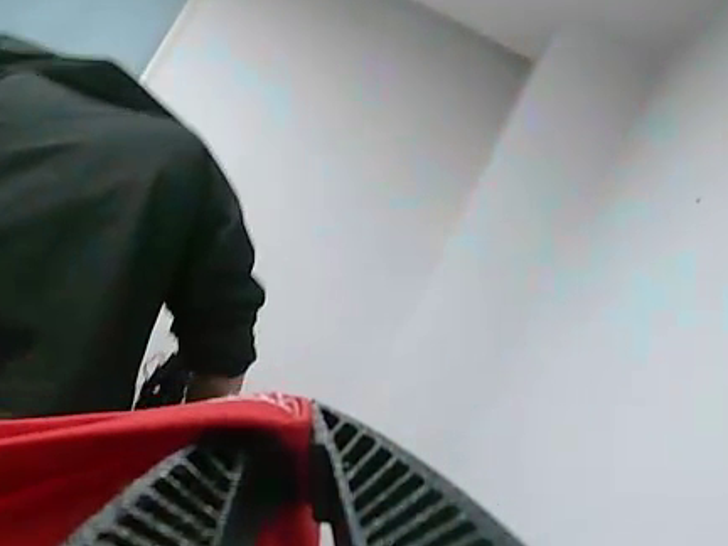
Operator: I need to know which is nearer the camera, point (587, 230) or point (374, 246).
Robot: Point (587, 230).
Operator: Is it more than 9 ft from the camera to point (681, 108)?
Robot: No.
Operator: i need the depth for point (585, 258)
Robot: 3.9 ft.
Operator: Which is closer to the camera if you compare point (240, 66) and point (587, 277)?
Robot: Point (587, 277).
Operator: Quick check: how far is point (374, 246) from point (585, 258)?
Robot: 1.5 ft.
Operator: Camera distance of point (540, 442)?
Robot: 3.4 ft.
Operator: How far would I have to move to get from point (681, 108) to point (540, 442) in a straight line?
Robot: 1.8 ft.
